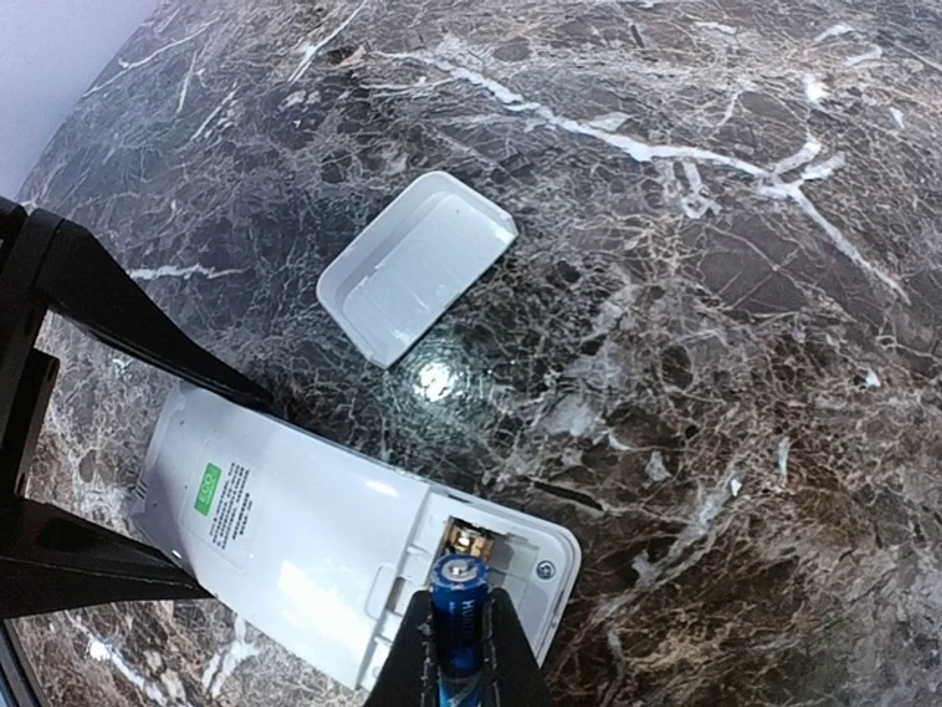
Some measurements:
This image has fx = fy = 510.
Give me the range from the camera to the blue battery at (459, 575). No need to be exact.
3 inches.
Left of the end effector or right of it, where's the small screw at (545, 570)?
Right.
